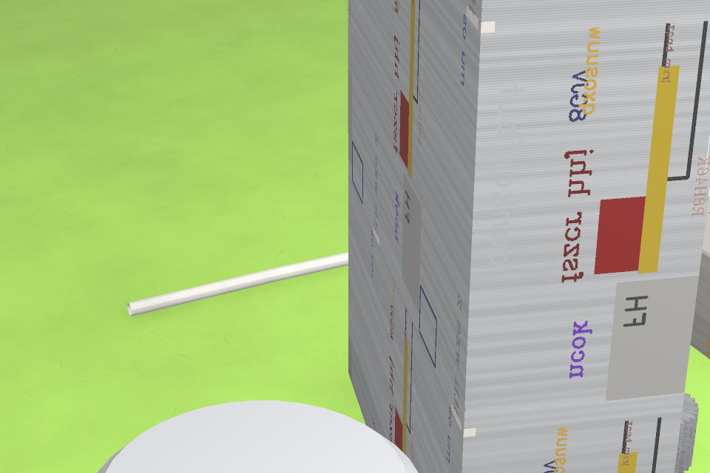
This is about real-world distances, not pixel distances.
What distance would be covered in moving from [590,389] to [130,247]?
0.329 m

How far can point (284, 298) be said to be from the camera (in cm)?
60.3

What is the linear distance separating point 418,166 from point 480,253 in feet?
0.187

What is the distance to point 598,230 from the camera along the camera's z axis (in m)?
0.342

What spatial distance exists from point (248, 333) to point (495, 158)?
0.872 ft

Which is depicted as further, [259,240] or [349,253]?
[259,240]

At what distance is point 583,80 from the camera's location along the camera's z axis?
32.4 cm

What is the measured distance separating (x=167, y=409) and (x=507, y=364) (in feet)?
0.673

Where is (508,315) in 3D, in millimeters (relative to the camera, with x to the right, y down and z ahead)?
(38, 19, 348)

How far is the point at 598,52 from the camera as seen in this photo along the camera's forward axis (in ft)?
1.054

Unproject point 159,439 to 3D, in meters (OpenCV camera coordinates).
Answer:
(-0.044, 0.046, 0.317)

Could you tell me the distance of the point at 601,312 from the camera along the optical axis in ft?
1.158

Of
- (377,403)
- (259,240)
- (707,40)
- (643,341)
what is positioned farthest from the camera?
(259,240)

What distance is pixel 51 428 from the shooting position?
1.690 feet

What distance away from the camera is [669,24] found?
1.054 ft

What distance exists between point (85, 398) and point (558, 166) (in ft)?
0.859

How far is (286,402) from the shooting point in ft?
1.085

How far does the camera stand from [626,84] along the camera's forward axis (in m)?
0.326

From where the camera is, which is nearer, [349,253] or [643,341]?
[643,341]

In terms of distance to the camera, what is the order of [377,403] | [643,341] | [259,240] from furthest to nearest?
[259,240]
[377,403]
[643,341]

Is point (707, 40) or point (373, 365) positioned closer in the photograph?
point (707, 40)

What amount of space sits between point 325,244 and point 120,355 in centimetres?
12.6

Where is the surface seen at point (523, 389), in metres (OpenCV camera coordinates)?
(0.043, 0.039, 0.359)
